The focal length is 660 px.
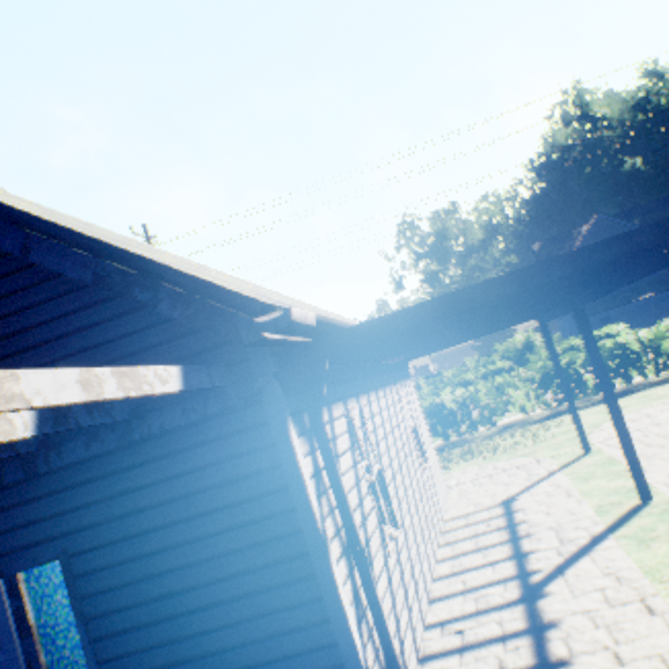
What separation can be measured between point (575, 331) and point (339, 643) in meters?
56.5

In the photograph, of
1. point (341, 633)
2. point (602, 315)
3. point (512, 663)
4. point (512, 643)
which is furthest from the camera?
point (602, 315)

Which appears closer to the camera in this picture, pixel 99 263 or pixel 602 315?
pixel 99 263

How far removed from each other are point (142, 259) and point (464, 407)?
1943 centimetres

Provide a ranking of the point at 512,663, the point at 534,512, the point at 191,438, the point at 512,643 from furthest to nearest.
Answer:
the point at 534,512 > the point at 512,643 > the point at 512,663 > the point at 191,438

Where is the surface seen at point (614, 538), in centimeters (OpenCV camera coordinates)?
(349, 253, 797)

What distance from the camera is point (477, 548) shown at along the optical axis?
31.3ft

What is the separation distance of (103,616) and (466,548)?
19.6 feet

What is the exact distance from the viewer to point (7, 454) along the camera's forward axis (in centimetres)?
485

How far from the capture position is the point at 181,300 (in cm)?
471

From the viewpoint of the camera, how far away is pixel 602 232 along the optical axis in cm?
5640

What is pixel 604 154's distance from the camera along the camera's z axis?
234ft

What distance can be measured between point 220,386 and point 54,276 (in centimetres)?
175

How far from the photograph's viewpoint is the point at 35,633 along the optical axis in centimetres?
881

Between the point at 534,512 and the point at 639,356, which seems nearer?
the point at 534,512

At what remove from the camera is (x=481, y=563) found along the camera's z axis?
883 centimetres

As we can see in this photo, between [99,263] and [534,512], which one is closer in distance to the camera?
[99,263]

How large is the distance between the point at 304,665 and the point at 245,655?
455 millimetres

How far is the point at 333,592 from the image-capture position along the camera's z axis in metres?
4.80

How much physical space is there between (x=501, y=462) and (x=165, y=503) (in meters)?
12.3

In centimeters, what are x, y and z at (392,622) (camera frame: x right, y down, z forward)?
(56, 264, 603)

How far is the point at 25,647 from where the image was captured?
8.83 m

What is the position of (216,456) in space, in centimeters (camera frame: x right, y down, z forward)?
(-87, 93, 505)
